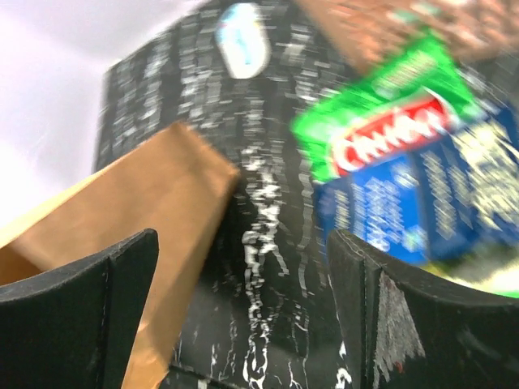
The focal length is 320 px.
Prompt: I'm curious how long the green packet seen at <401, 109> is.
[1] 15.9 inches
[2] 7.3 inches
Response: [2] 7.3 inches

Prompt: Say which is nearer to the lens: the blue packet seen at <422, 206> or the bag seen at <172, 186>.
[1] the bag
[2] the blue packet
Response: [2] the blue packet

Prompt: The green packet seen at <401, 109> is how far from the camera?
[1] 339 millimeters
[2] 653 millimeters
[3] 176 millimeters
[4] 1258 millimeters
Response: [1] 339 millimeters

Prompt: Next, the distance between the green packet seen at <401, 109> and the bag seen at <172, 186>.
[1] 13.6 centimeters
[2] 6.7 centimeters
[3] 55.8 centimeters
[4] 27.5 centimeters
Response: [4] 27.5 centimeters

